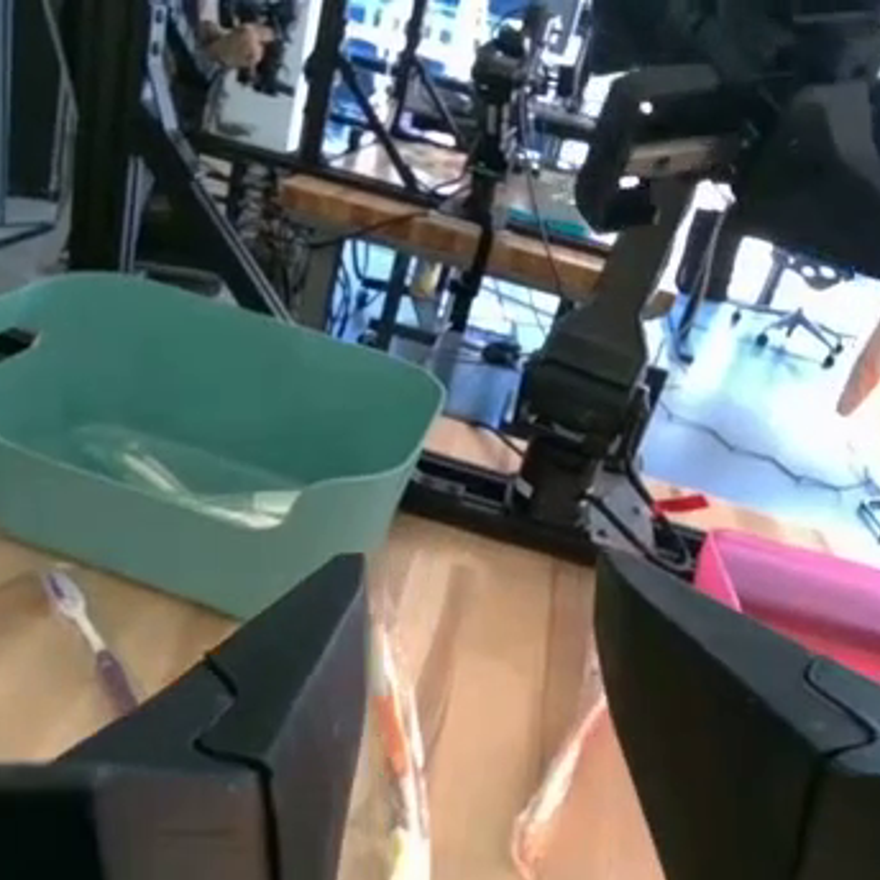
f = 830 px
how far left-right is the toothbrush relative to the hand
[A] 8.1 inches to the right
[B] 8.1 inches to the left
[B] 8.1 inches to the left
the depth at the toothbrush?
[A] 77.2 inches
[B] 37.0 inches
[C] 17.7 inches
[C] 17.7 inches
